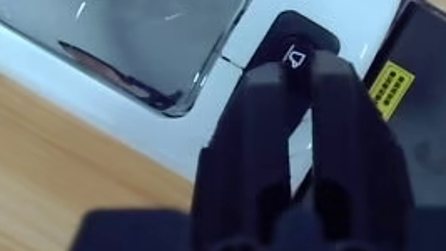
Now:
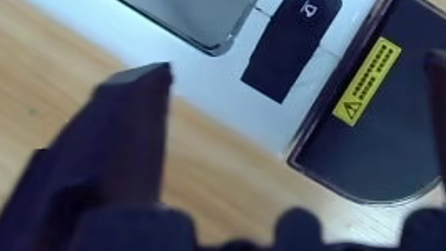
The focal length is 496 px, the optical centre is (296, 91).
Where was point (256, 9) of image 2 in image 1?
[223, 58]
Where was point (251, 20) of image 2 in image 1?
[217, 74]
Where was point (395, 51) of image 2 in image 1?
[406, 78]
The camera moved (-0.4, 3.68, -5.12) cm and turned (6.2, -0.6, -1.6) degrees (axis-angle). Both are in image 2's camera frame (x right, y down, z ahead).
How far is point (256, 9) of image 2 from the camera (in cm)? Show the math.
Same point in image 1: (223, 58)
Lens distortion: small
Without the rotation = (223, 58) rotated by (-6.2, 0.6, 1.6) degrees = (229, 110)
Disparity in y = 110 - 9 = 101 px
Pixels from centre = 110 - 91 = 19 px
Depth = (focal length · move down - pixels from centre · move ahead) / disparity = (496 · 3.68 - 19 · (-5.12)) / 101 = (1825.28 - (-97.28)) / 101 = 1922.56 / 101 = 19.0 cm
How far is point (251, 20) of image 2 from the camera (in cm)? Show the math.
Same point in image 1: (217, 74)
Lens distortion: small
Without the rotation = (217, 74) rotated by (-6.2, 0.6, 1.6) degrees = (222, 126)
Disparity in y = 126 - 20 = 106 px
Pixels from centre = 126 - 91 = 35 px
Depth = (focal length · move down - pixels from centre · move ahead) / disparity = (496 · 3.68 - 35 · (-5.12)) / 106 = (1825.28 - (-179.2)) / 106 = 2004.48 / 106 = 18.9 cm
